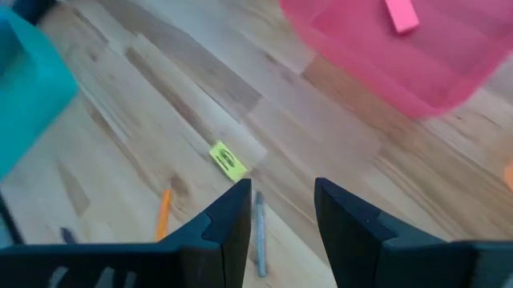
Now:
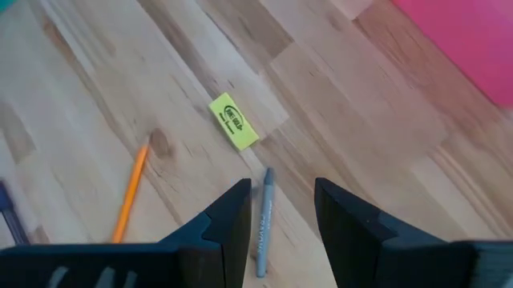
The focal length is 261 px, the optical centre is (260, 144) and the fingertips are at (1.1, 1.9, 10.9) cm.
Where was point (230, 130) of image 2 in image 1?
[226, 167]
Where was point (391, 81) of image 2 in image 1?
[334, 113]
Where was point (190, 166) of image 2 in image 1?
[201, 199]
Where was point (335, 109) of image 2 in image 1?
[299, 140]
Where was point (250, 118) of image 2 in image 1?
[239, 156]
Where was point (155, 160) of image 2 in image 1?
[176, 198]
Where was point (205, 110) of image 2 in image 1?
[207, 156]
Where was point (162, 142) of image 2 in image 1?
[180, 185]
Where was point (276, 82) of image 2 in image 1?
[254, 128]
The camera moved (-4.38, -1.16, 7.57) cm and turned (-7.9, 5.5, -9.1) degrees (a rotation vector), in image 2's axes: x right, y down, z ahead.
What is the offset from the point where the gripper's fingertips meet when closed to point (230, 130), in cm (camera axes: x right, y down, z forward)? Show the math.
In image 1: (226, 167)
Lens distortion: small
Without the rotation = (226, 167) rotated by (7.9, -5.5, 9.1) degrees = (200, 123)
Disparity in x = 200 − 230 = -30 px
Pixels from centre = 200 − 260 = -60 px
Depth = (focal length × move right − pixels from centre × move ahead) / disparity = (261 × (-4.38) − (-60) × 7.57) / (-30) = (-1143.18 − (-454.2)) / (-30) = -688.98 / (-30) = 23.0 cm
Right of the camera = (x − centre x) × depth / focal length = (230 − 260) × 23.0 / 261 = -2.6 cm
Down from the camera = (y − centre y) × depth / focal length = (130 − 144) × 23.0 / 261 = -1.2 cm
Offset = (right, down, depth) − fingertips = (-2.6, -1.2, 23.0) − (1.1, 1.9, 10.9) = (-3.7, -3.1, 12.1) cm
Between the fingers? no
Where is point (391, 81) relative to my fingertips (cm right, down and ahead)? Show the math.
In image 1: (334, 113)
Lens distortion: small
Without the rotation = (334, 113) rotated by (7.9, -5.5, 9.1) degrees = (316, 87)
Disparity in x = 316 − 391 = -75 px
Pixels from centre = 316 − 260 = 56 px
Depth = (focal length × move right − pixels from centre × move ahead) / disparity = (261 × (-4.38) − 56 × 7.57) / (-75) = (-1143.18 − 423.92) / (-75) = -1567.1 / (-75) = 20.9 cm
Right of the camera = (x − centre x) × depth / focal length = (391 − 260) × 20.9 / 261 = 10.5 cm
Down from the camera = (y − centre y) × depth / focal length = (81 − 144) × 20.9 / 261 = -5.0 cm
Offset = (right, down, depth) − fingertips = (10.5, -5.0, 20.9) − (1.1, 1.9, 10.9) = (9.4, -6.9, 10.0) cm
Between the fingers? no
